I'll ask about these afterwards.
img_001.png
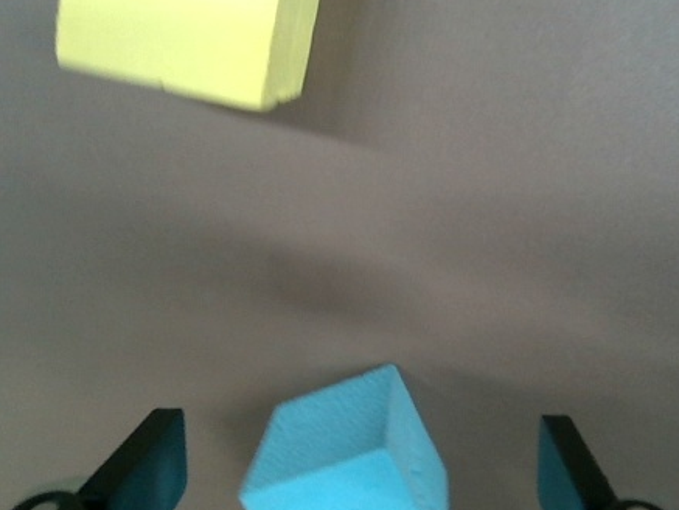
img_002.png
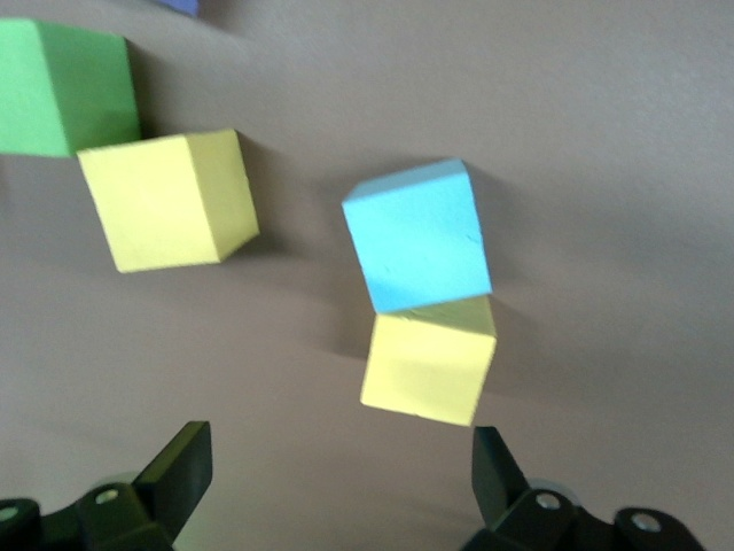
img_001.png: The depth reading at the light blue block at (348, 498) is 222 millimetres.
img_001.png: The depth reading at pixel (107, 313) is 274 millimetres.
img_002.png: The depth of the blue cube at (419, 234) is 208 millimetres.
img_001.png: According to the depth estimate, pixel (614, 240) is 232 millimetres from the camera.
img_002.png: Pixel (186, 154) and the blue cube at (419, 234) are 117 millimetres apart.
